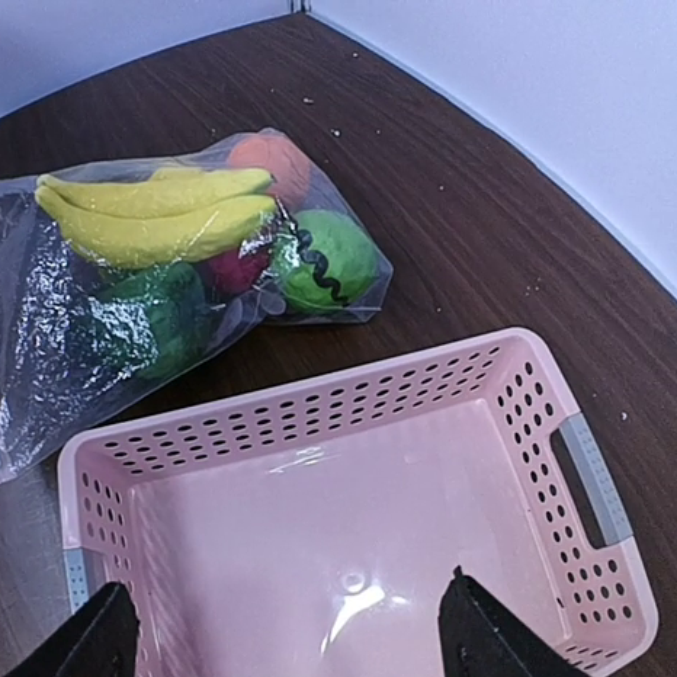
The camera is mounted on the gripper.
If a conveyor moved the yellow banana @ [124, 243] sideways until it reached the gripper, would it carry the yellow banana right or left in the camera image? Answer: right
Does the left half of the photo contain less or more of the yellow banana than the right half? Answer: more
